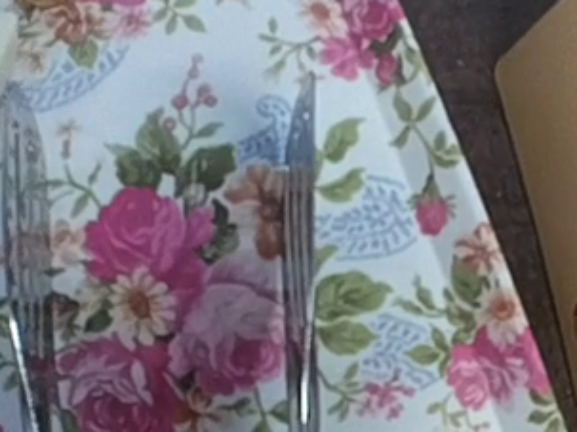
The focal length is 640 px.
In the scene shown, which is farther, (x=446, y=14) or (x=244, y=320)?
(x=446, y=14)

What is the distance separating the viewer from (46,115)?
16.1 cm

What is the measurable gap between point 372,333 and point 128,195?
2.79 inches

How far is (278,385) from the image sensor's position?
0.151 m

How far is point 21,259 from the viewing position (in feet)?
0.396

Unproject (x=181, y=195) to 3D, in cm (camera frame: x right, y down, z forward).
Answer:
(-2.7, -0.6, 16.1)

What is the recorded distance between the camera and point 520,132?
0.182 m

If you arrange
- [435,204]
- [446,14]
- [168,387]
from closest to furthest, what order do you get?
[168,387]
[435,204]
[446,14]

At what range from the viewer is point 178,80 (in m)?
0.170

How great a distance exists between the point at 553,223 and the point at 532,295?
2.2 cm

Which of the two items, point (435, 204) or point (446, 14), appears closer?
point (435, 204)

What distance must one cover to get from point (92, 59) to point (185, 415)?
96 millimetres

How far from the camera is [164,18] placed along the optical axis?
0.576 feet

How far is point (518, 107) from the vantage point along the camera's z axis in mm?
183

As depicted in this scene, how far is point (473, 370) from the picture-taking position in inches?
6.34

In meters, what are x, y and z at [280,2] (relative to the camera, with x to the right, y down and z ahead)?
(-0.004, -0.063, 0.184)

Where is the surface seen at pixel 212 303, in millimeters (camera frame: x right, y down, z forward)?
(-19, 21, 154)

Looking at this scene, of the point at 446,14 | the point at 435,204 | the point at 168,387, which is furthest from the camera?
the point at 446,14

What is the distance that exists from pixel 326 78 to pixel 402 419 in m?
0.095

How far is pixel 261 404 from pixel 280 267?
34mm

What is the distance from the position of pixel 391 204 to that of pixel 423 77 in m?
0.036

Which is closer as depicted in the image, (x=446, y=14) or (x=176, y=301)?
(x=176, y=301)

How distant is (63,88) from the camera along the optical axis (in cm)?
16.4
